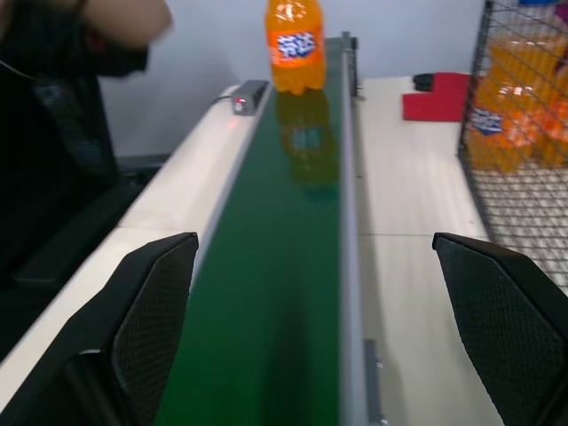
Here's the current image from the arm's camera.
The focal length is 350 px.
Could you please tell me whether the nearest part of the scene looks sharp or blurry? The nearest part of the scene looks rather blurry.
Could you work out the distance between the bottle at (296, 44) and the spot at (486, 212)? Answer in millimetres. 262
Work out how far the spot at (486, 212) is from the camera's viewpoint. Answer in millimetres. 311
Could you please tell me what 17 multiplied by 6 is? 17 multiplied by 6 is 102.
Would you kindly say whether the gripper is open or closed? The gripper is open, with its two fingers spread well apart.
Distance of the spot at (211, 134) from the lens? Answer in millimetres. 542
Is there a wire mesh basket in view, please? Yes, there is.
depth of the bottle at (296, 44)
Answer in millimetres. 387
